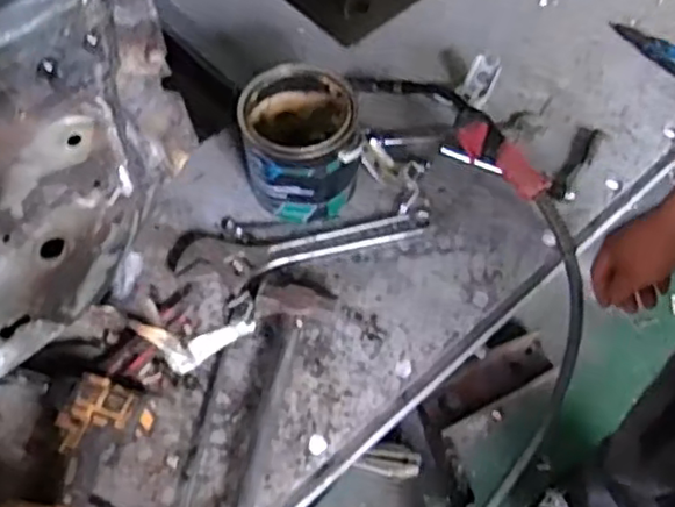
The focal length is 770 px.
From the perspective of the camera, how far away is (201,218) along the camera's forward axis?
1.128 meters

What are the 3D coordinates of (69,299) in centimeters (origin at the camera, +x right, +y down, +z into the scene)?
(-21.6, 3.7, 63.0)

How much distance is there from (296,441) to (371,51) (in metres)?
0.694

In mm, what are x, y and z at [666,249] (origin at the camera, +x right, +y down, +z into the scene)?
(313, -4, 719)

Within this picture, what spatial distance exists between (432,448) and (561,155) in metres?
0.622

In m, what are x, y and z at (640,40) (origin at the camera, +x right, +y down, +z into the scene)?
(0.531, -0.373, 1.323)

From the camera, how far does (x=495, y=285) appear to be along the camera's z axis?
3.497ft

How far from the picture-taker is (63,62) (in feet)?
1.459

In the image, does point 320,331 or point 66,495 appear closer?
point 66,495

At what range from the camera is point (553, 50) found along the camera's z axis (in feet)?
4.328

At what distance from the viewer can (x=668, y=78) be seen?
128.5cm

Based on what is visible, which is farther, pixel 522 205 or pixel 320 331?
pixel 522 205

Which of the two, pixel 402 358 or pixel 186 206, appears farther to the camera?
pixel 186 206

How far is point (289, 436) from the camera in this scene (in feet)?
3.122

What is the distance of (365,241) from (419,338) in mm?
168

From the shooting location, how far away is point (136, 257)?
70.8cm

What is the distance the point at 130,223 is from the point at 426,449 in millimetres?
998

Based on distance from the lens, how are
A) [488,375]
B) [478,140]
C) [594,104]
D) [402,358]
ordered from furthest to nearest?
[488,375] → [594,104] → [478,140] → [402,358]

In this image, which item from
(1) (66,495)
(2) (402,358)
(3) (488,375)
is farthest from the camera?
(3) (488,375)

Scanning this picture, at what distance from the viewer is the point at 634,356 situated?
153.6 cm

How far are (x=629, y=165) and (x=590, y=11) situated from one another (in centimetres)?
34.8

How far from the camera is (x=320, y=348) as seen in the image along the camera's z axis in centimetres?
101.2

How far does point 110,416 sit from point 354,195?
1.519ft
